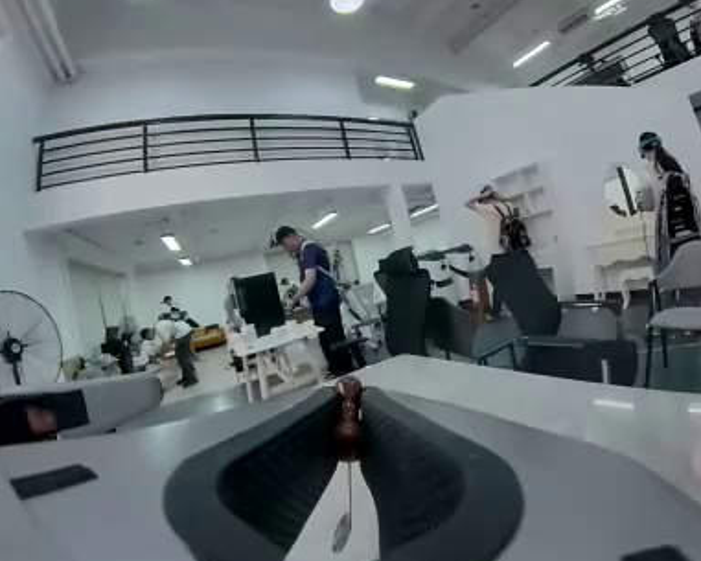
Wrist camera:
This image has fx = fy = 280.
[request] Going by depth from the camera, is the spot at pixel (264, 289) the nearer one relative to the spot at pixel (225, 45)?
[reply] yes
[request] Estimate depth: the spot at pixel (516, 135).
[reply] The depth is 297 cm.
[request] how far is it the spot at pixel (149, 293) to the spot at pixel (536, 32)
[reply] Roughly 1043 cm in a straight line.
[request] The spot at pixel (166, 192) vs the spot at pixel (536, 32): is the first one nearer the camera?
[reply] yes
[request] Depth estimate for the spot at pixel (149, 293), please.
[reply] The depth is 518 cm.
[request] Estimate the camera's range to the spot at pixel (172, 195).
[reply] About 297 cm.
[request] how far away is the spot at pixel (225, 45) from the spot at pixel (172, 195)
[reply] Roughly 269 cm in a straight line.
